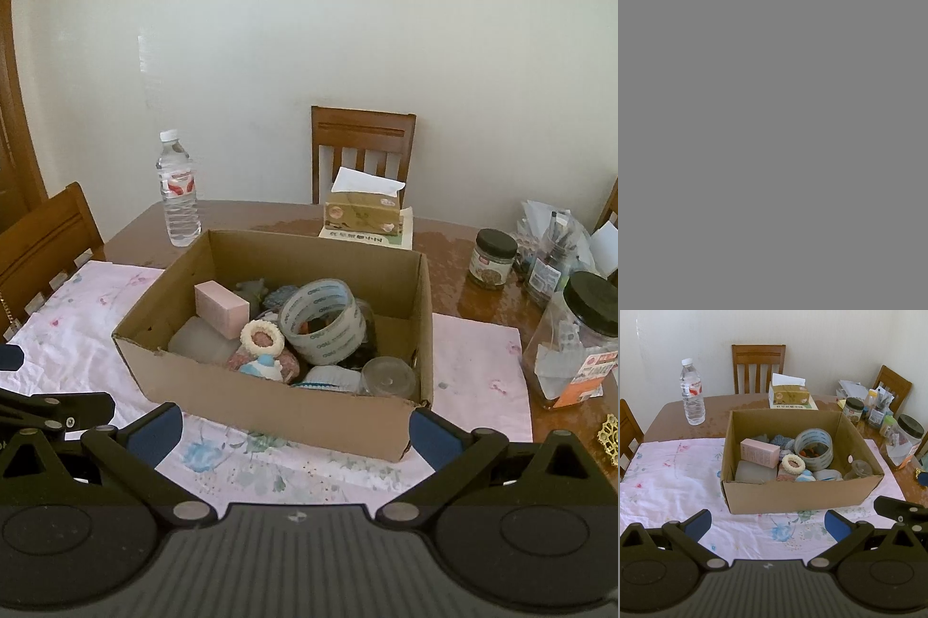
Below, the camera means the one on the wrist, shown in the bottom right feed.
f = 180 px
In camera coordinates, the pink carton at (759, 452) has a depth of 0.36 metres.
The tissue box at (789, 394) sits 0.58 metres from the camera.
The segment joining the cardboard box at (793, 496) and the pink carton at (759, 452) has a length of 0.12 metres.
From the lens, the pink flowered cloth at (675, 480) is about 0.36 metres away.
